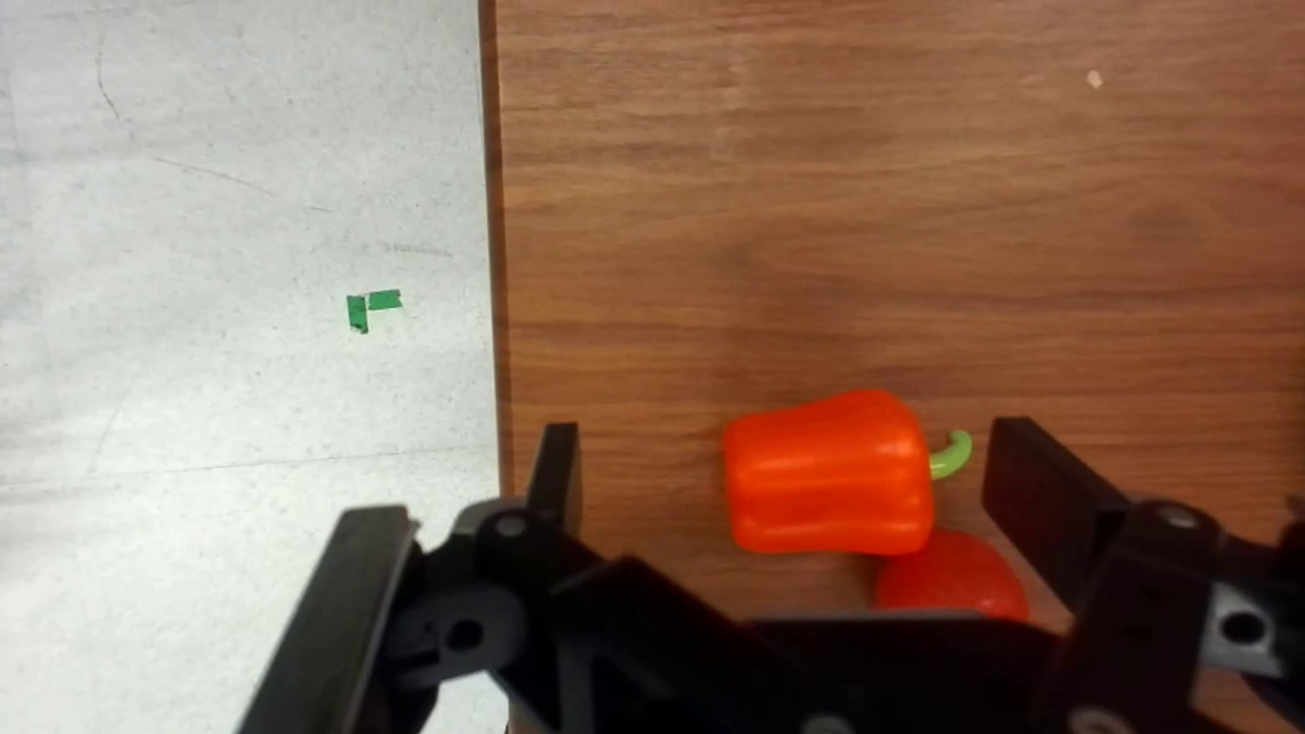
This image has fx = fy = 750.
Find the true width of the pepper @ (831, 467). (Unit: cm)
4.5 cm
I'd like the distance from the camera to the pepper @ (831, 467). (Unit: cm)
20.6 cm
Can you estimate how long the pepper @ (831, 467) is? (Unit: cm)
6.7 cm
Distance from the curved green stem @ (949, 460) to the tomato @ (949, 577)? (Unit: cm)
3.5 cm
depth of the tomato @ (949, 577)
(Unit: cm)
22.1 cm
